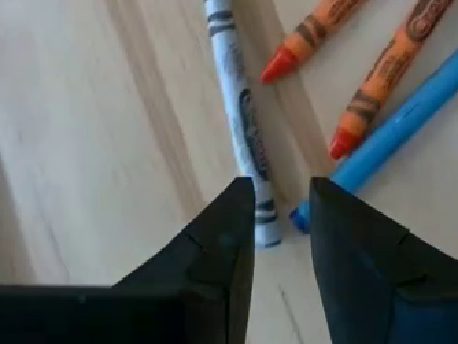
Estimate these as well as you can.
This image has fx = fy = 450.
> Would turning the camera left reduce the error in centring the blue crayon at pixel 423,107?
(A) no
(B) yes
(A)
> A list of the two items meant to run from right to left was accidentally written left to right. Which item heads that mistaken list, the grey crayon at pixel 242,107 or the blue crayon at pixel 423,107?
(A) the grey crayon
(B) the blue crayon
(A)
